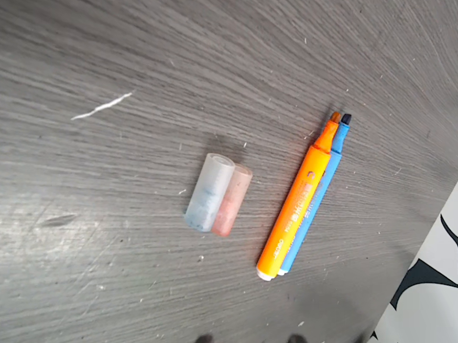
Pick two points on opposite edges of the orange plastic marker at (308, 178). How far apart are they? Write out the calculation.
Actual size ~ 12.2 cm
Endpoints: (263, 278), (338, 112)
Size in pixels = sqrt((338 - 263)**2 + (278 - 112)**2) = 182 px
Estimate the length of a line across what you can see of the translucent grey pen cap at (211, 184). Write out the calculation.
Actual size ~ 3.8 cm
Endpoints: (194, 229), (223, 156)
Size in pixels = sqrt((223 - 194)**2 + (229 - 156)**2) = 79 px
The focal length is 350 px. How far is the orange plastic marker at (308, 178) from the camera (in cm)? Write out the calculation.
Depth = focal length * actual size / size in pixels = 350 * 12.2 / 182 = 23.5 cm
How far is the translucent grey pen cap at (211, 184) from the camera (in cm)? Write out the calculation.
Depth = focal length * actual size / size in pixels = 350 * 3.8 / 79 = 16.8 cm
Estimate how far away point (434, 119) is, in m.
0.407
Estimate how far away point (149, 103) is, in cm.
14.6
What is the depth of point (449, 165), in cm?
55.2
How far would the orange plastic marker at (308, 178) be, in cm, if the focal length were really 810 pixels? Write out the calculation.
Depth = focal length * actual size / size in pixels = 810 * 12.2 / 182 = 54.3 cm
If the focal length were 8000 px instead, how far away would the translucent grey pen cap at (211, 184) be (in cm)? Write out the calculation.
Depth = focal length * actual size / size in pixels = 8000 * 3.8 / 79 = 384.8 cm
